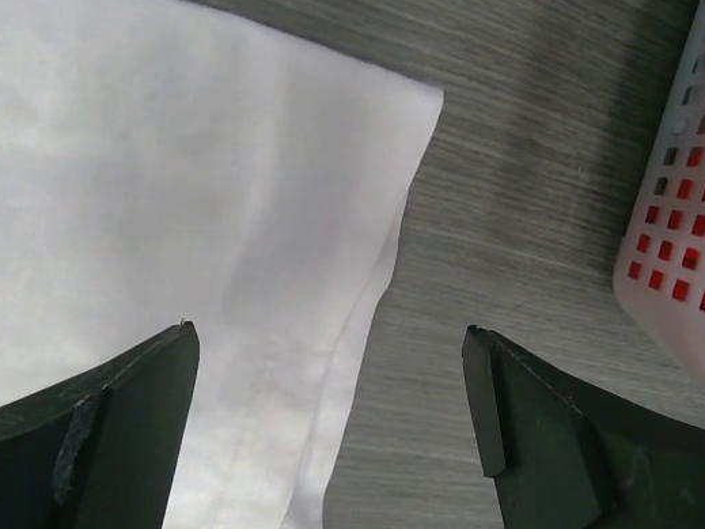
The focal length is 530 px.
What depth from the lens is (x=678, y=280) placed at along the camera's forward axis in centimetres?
17.2

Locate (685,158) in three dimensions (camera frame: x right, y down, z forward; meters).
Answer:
(0.111, -0.035, 0.180)

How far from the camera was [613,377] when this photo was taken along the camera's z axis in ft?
0.778

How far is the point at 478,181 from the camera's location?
0.642 feet

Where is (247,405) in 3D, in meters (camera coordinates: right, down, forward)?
(-0.038, 0.051, 0.190)

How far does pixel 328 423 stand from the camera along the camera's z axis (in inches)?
7.93

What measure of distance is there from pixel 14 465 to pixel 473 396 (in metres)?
0.116

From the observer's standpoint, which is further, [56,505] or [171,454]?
[171,454]

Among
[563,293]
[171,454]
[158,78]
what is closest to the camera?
[171,454]

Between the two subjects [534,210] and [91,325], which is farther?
[534,210]

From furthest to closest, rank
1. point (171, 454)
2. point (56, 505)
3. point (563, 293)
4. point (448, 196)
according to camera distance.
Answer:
point (563, 293) → point (448, 196) → point (171, 454) → point (56, 505)

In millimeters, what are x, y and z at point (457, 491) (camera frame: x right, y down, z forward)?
(46, 99, 229)

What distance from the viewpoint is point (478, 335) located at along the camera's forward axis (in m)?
0.146

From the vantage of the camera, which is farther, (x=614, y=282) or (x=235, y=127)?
(x=614, y=282)

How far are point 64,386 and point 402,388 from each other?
13.7cm

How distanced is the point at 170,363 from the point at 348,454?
4.20 inches

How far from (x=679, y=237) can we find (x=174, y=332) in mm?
160

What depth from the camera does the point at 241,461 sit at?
0.191 m

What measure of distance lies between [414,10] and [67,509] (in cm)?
16.6

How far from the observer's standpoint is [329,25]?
0.553 feet

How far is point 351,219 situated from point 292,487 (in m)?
0.102

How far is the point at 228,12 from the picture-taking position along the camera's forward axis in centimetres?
15.9

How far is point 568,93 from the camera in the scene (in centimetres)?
19.7
